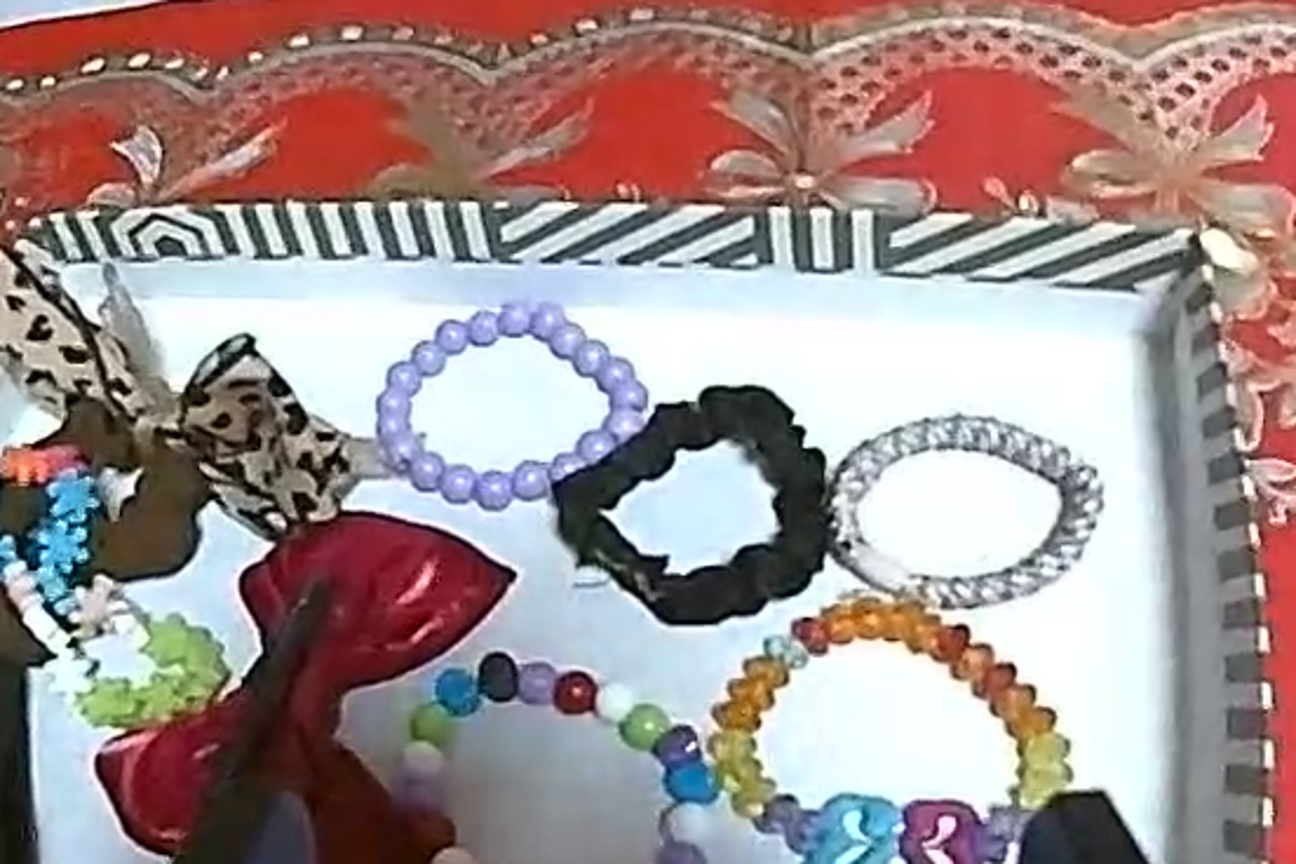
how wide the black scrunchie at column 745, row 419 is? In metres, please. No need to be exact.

0.06 metres

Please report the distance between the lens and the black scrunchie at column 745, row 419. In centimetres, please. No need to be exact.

35 centimetres

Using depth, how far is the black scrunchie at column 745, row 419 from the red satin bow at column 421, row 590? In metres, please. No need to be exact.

0.09 metres

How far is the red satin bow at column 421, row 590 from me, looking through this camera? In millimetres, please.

322 millimetres

